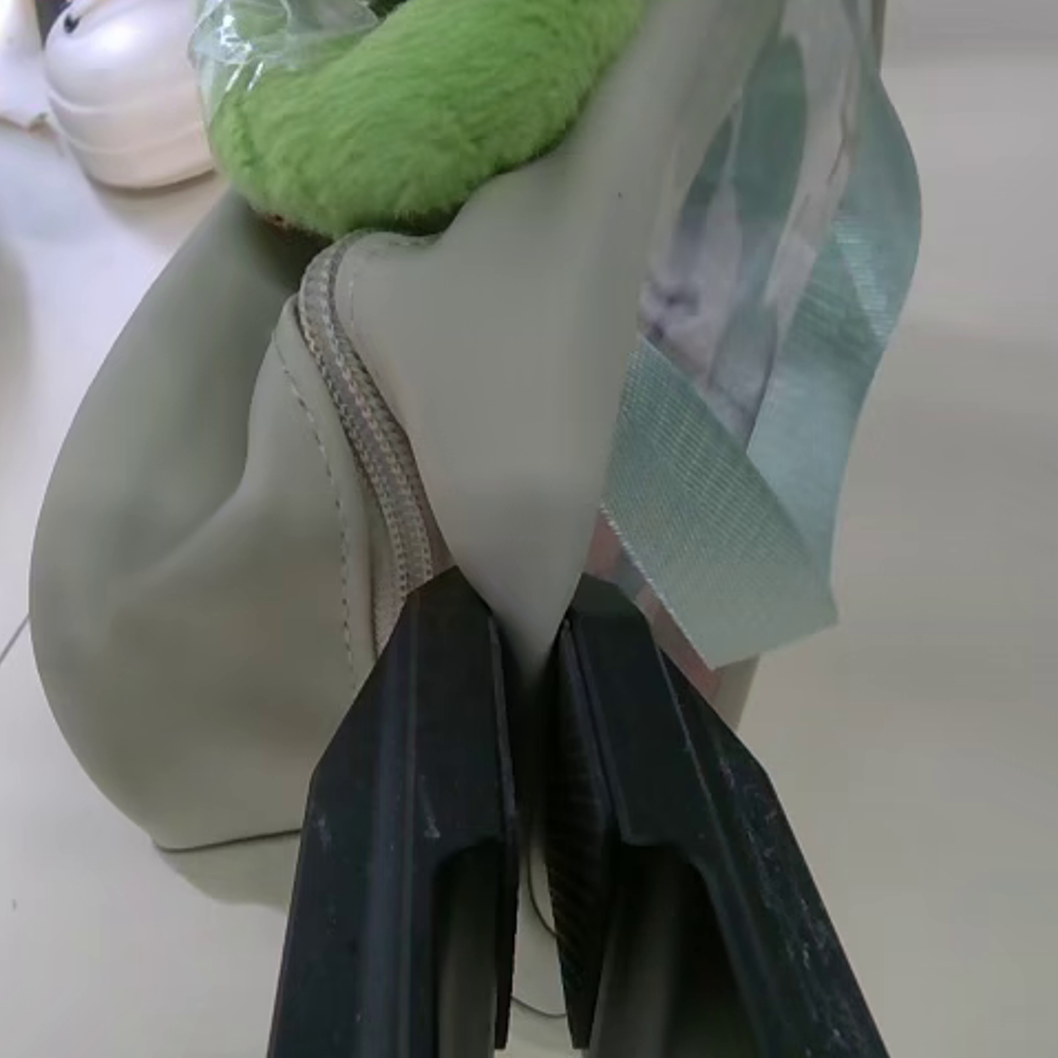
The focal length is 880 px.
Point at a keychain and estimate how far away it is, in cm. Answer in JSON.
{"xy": [425, 100], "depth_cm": 9.7}
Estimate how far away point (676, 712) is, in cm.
6.9
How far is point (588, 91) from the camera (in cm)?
10.2
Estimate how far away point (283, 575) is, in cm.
10.2
